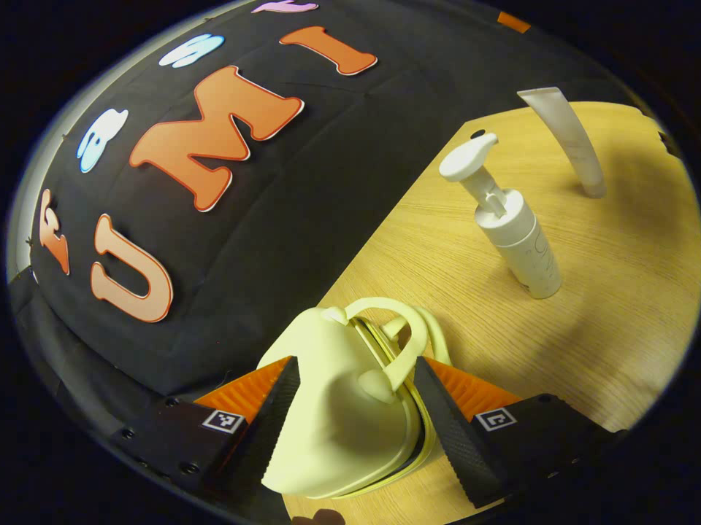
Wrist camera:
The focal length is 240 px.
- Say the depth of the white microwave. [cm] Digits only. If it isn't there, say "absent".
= absent
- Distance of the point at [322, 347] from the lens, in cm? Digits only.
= 22.6
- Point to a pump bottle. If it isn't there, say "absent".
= [516, 226]
